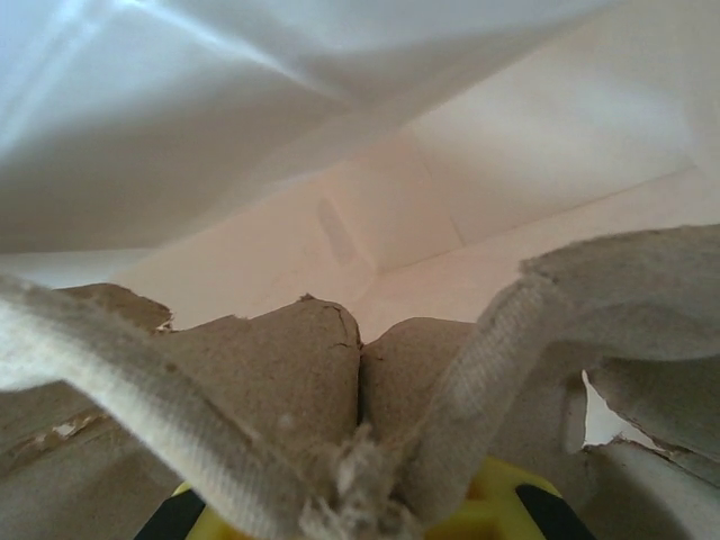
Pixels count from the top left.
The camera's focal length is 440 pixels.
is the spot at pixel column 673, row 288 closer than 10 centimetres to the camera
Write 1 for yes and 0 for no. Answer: 1
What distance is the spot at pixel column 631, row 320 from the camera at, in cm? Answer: Close to 6.8 centimetres.
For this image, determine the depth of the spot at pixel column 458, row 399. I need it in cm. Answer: About 6.0 centimetres from the camera.
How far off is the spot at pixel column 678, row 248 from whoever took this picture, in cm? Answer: Around 6.5 centimetres.
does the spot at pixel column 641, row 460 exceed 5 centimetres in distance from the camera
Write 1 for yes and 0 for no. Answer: 1
